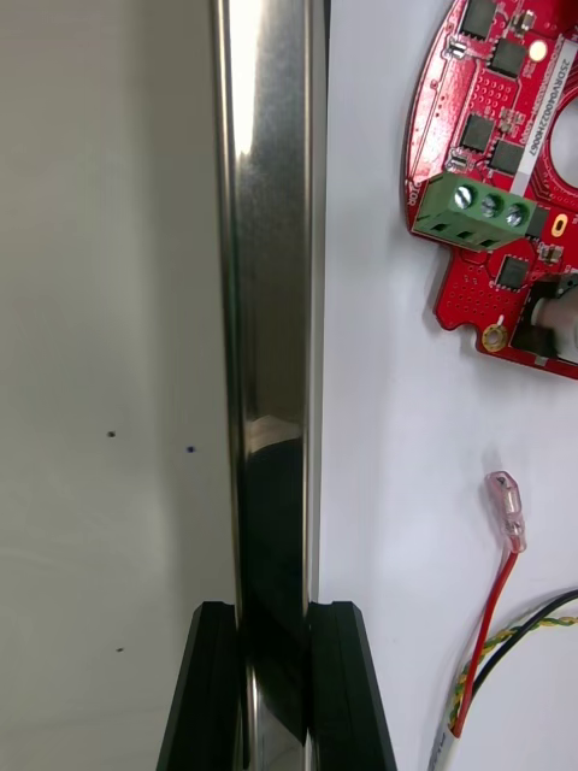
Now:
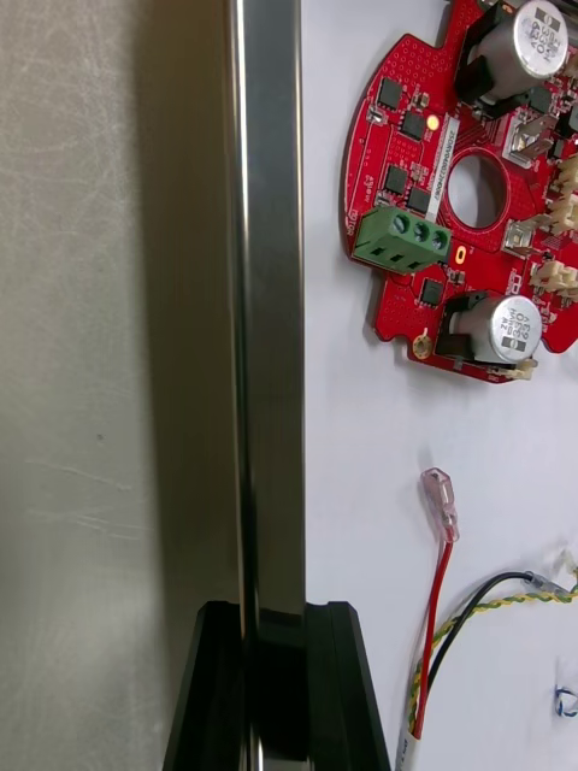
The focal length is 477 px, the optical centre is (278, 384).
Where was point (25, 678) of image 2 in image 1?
out of view
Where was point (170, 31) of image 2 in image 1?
out of view
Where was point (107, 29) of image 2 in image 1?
out of view
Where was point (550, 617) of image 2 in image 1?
out of view
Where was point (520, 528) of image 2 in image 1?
out of view
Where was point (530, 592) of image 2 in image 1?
out of view
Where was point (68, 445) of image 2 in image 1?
out of view
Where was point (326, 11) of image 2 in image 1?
out of view
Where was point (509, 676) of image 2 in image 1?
out of view
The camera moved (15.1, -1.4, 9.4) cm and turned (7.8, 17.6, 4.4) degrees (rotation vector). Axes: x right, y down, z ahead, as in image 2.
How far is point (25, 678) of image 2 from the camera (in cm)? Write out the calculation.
Same point in image 1: out of view, so can't triangulate
Estimated depth ~ 9.4 cm
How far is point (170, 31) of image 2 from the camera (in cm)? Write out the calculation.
Same point in image 1: out of view, so can't triangulate
Estimated depth ~ 8.9 cm
